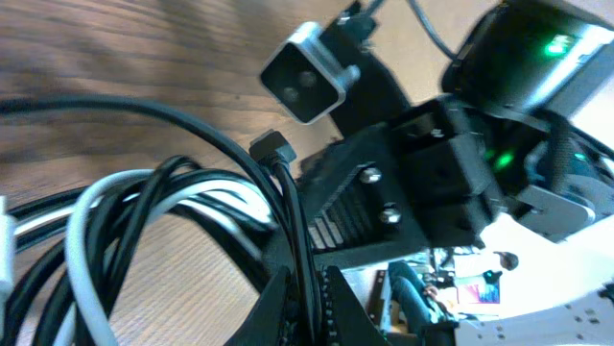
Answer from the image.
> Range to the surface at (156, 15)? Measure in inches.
7.6
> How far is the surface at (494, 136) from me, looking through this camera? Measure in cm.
21.0
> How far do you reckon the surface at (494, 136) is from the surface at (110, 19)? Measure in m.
0.243
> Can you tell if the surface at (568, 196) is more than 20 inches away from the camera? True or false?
false
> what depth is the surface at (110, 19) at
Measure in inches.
6.5
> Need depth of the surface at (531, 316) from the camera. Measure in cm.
39.1
